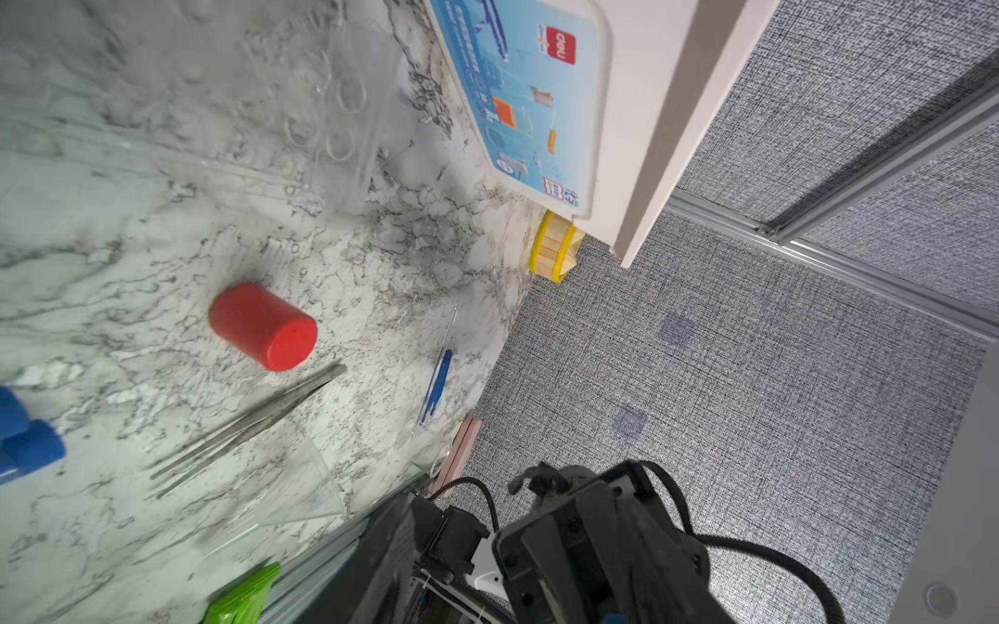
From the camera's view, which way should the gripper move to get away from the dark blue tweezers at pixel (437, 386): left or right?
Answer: right
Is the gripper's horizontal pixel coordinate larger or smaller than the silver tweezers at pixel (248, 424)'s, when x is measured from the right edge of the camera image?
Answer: smaller
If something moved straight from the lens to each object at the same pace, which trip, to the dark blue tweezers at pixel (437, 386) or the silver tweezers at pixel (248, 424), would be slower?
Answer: the dark blue tweezers
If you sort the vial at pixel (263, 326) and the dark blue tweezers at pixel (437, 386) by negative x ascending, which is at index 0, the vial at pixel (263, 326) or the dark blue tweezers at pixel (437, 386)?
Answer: the dark blue tweezers
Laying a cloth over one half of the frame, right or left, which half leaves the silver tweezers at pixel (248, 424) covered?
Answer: left
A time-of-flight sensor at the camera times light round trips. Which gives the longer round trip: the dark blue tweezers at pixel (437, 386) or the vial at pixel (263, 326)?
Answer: the dark blue tweezers
